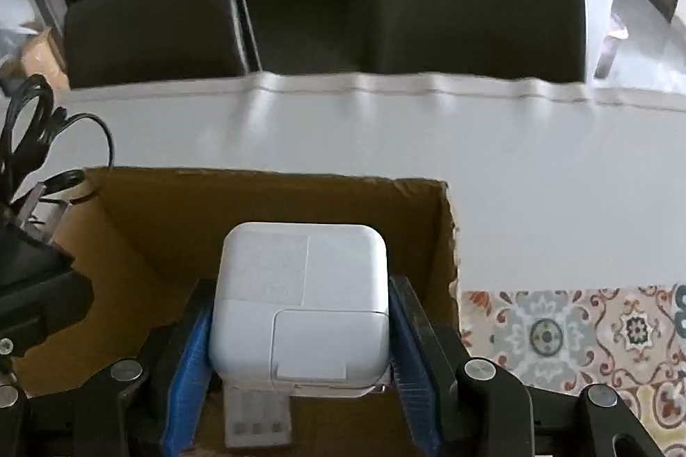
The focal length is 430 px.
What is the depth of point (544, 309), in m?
0.302
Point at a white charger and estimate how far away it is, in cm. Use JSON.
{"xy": [300, 300], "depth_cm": 10.1}
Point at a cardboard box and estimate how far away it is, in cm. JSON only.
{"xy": [154, 231], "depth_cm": 29.5}
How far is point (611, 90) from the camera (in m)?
0.460
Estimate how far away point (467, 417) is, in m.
0.067
